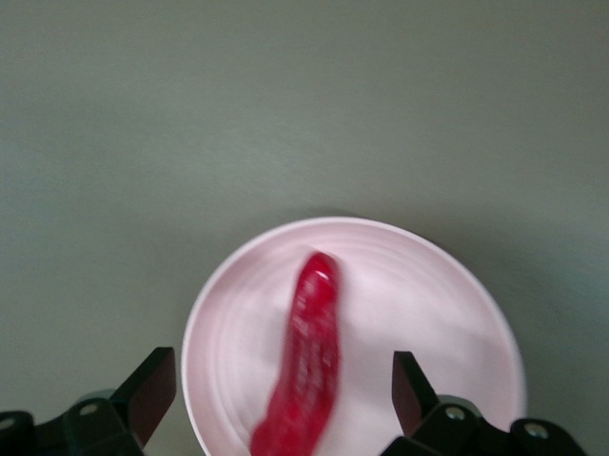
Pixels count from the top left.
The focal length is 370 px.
gripper lateral delta to the chili ... 10 mm right
the plate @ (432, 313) horizontal side vs hand ... right
the plate offset above or below gripper aim (wrist camera) ... 10 mm up
remaining end effector advance to the plate ... 52 mm
